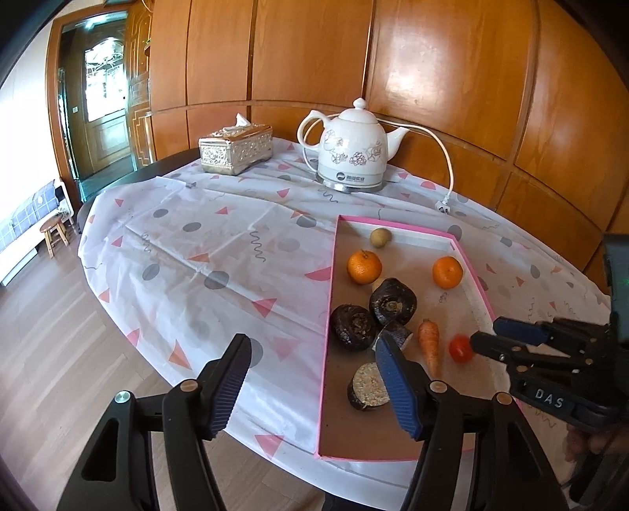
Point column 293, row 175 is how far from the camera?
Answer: 517 mm
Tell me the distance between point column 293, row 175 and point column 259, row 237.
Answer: 250 mm
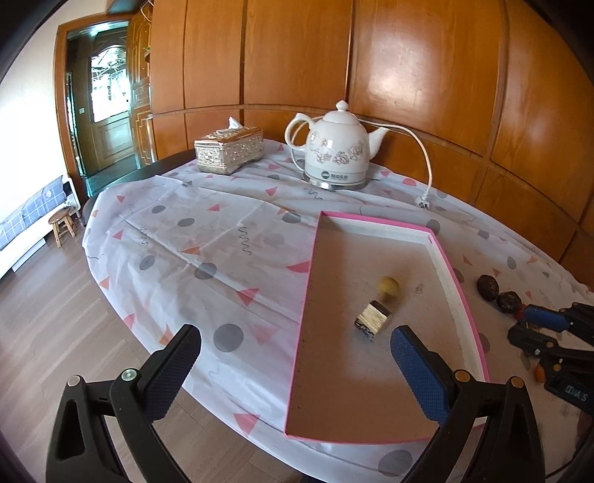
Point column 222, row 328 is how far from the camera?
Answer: 216 mm
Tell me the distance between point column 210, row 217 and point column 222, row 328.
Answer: 230 mm
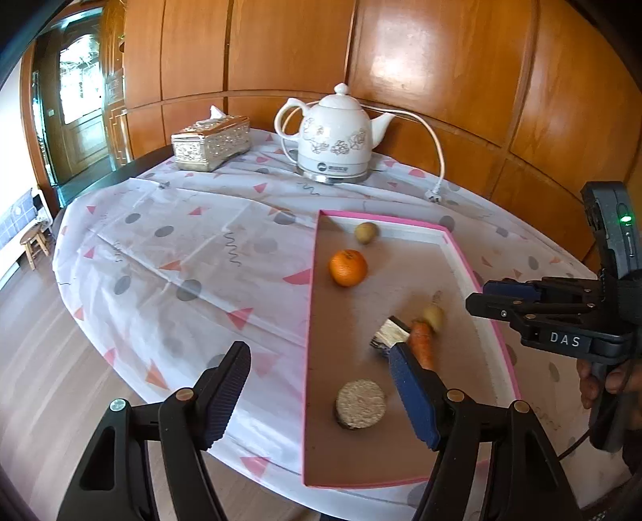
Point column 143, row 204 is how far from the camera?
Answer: 368 mm
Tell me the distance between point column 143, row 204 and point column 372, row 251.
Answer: 421 mm
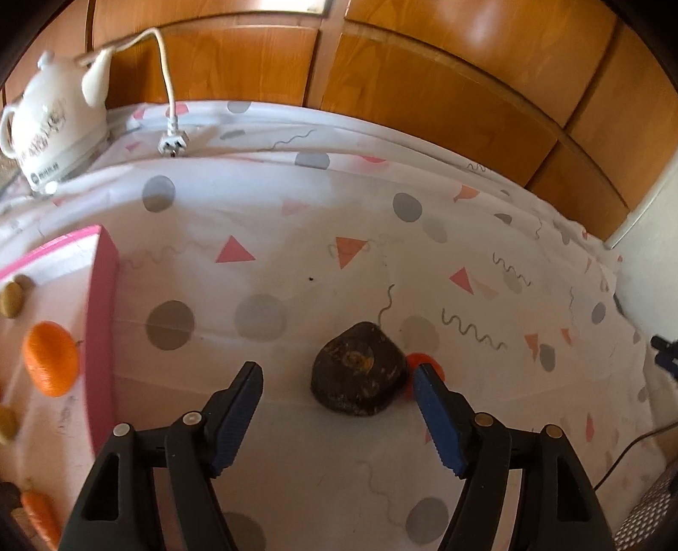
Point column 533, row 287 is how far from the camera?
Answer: 244 mm
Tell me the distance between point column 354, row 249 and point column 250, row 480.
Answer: 169 mm
